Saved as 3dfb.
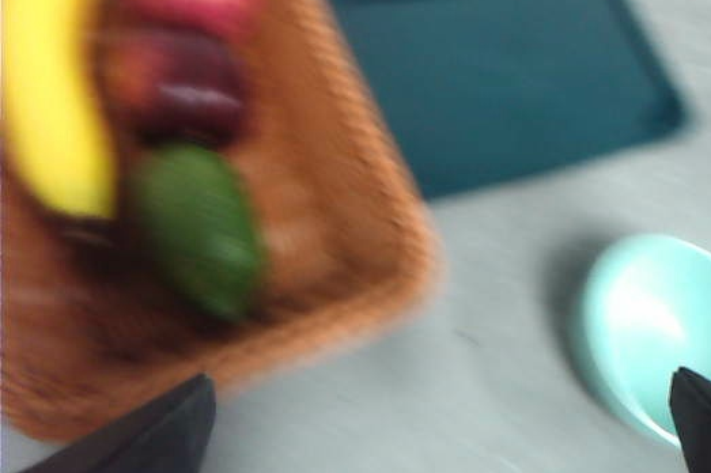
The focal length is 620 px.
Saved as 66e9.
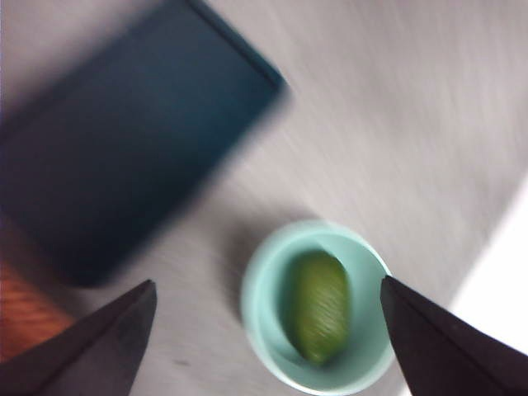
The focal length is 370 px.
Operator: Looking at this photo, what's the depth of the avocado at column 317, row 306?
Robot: Roughly 29.1 centimetres from the viewpoint.
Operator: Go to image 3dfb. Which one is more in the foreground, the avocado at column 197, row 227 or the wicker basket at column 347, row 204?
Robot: The avocado is closer.
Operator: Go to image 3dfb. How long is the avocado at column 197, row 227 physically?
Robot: 9.1 centimetres or so.
